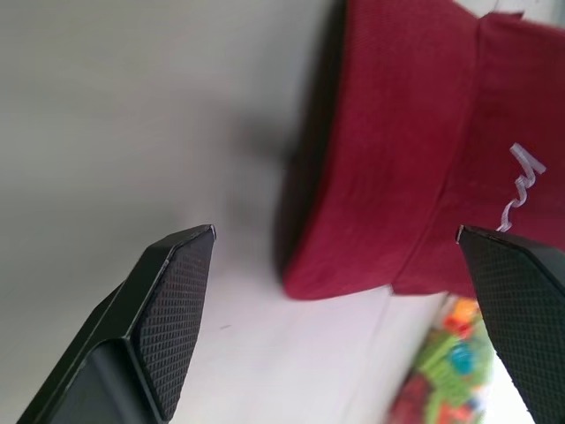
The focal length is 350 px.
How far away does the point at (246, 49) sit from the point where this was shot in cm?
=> 10.1
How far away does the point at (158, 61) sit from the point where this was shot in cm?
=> 8.4
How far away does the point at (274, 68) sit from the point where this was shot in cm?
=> 11.0
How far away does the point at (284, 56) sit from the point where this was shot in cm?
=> 11.2
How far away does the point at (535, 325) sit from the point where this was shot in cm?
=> 6.7
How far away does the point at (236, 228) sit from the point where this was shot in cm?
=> 11.9
